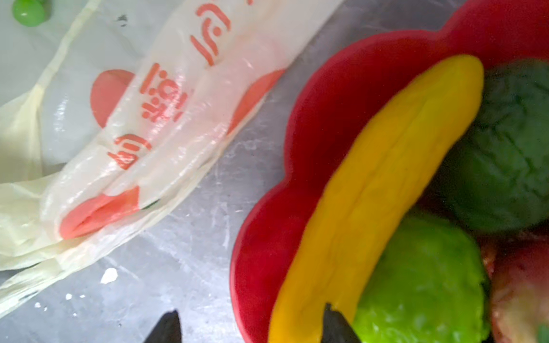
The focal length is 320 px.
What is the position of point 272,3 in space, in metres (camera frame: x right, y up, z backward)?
(-0.001, 0.074, -0.146)

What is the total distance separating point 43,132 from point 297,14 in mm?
197

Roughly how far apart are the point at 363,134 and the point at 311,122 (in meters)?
0.03

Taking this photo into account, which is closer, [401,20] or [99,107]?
[401,20]

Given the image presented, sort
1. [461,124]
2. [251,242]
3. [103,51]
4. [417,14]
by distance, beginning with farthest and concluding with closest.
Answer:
[103,51] > [417,14] > [251,242] > [461,124]

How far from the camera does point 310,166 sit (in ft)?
0.51

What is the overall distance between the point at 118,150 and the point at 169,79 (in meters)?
0.04

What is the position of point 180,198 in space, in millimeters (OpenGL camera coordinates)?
(-52, -13, -176)

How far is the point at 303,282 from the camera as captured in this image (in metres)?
0.13

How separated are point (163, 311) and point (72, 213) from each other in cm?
8.7

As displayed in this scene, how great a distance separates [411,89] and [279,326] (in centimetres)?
10.3

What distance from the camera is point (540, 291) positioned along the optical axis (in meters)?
0.13

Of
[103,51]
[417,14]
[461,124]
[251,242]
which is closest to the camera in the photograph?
[461,124]

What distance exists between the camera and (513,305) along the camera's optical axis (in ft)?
0.43

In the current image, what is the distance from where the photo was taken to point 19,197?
184 millimetres

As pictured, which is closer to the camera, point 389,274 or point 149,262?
point 389,274

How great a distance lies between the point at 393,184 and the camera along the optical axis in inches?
4.94

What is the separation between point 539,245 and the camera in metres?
0.14

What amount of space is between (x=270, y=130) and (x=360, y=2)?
8.7 cm

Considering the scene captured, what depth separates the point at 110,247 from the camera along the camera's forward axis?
0.18 metres

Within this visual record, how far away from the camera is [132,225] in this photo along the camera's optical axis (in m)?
0.17

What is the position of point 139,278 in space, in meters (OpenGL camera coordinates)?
(-0.091, -0.067, -0.217)
